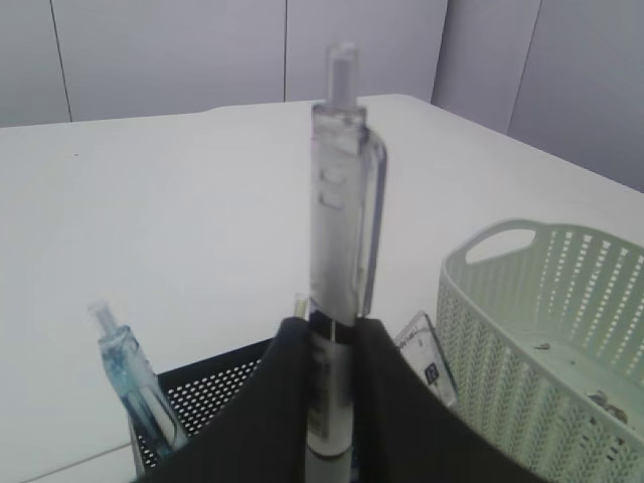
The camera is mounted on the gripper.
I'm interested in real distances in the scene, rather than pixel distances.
the spot at <144, 63> ↔ the spot at <109, 233> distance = 0.503m
depth of the spot at <318, 437> = 0.123m
measured depth of the spot at <22, 168> = 0.586m
the spot at <346, 26> z distance from camera = 1.006m
the spot at <140, 236> distance from the spot at <346, 26> = 0.712m
depth of the spot at <144, 63> = 0.869m
